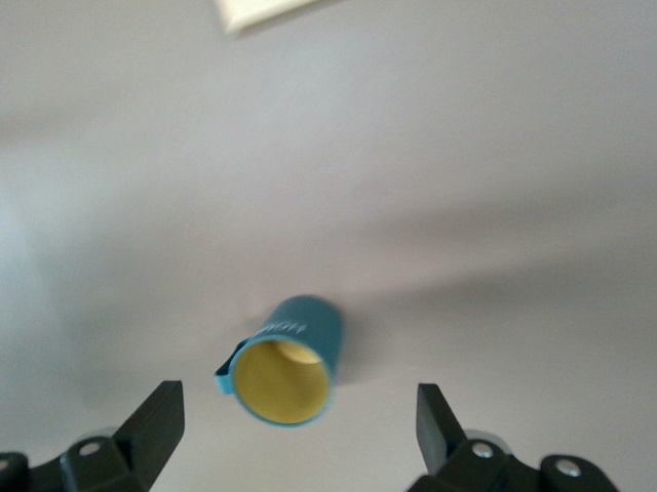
Prompt: What's the depth of pixel (x=222, y=342) in this frame? Reply in plain English.
Response: Around 422 mm.

Prompt: Check whether the distance from the camera to pixel (x=441, y=159) is below 200 mm. Yes or no?
Response: No

Prompt: Camera distance of pixel (x=108, y=116)? Reply in plain English.
Response: 381 mm from the camera.

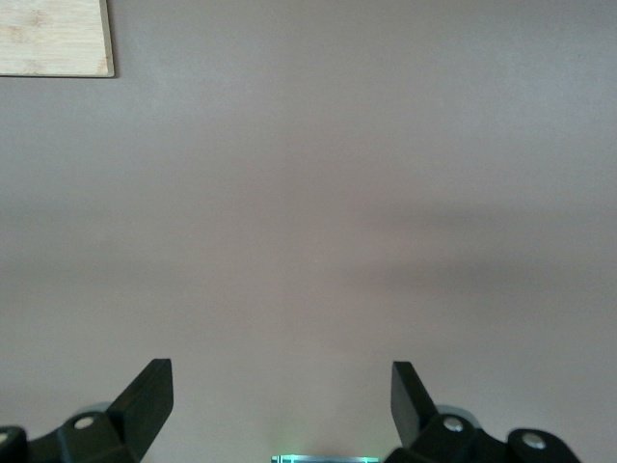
Prompt: What's the depth of pixel (x=236, y=14) in this frame? Reply in plain English.
Response: Around 477 mm.

Prompt: Check whether the distance from the camera to pixel (x=187, y=220) is below 300 mm. Yes or no?
Response: No

Prompt: Camera distance of pixel (x=141, y=330)? Reply in plain English.
Response: 603 mm from the camera.

